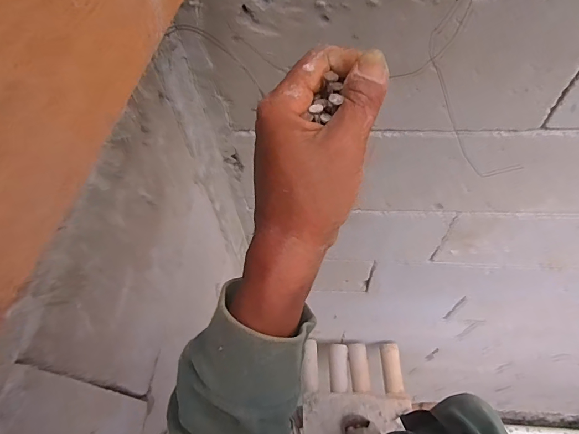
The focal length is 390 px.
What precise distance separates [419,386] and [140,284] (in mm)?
2034

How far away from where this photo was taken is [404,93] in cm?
46.6

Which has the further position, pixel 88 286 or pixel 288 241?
pixel 88 286

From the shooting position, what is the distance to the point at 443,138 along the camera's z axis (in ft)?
1.734

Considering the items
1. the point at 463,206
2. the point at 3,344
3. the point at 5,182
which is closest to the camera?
the point at 5,182

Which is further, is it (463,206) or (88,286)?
(463,206)

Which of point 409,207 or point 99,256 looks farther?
point 409,207

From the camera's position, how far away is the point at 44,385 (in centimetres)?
22.2

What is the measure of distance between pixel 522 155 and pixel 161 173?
1.569 ft

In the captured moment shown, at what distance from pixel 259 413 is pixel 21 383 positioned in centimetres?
12.6

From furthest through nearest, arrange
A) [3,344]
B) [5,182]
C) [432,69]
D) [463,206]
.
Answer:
[463,206] → [432,69] → [3,344] → [5,182]

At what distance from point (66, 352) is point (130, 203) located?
0.126 metres

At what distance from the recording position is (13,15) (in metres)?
0.115

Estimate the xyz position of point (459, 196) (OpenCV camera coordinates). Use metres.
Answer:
(0.277, -0.034, 0.641)

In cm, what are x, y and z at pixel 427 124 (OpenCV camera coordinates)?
(17.9, -12.0, 51.1)

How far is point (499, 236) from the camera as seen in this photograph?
2.427 ft

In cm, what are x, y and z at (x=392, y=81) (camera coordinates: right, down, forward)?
(11.7, -15.4, 44.6)

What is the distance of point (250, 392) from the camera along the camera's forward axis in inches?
8.60

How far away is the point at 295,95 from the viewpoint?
20.5cm

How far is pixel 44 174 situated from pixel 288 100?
0.118 m

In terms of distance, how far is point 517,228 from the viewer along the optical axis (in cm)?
71.0

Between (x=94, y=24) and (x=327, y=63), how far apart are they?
0.372 feet

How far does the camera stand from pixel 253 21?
0.400 metres
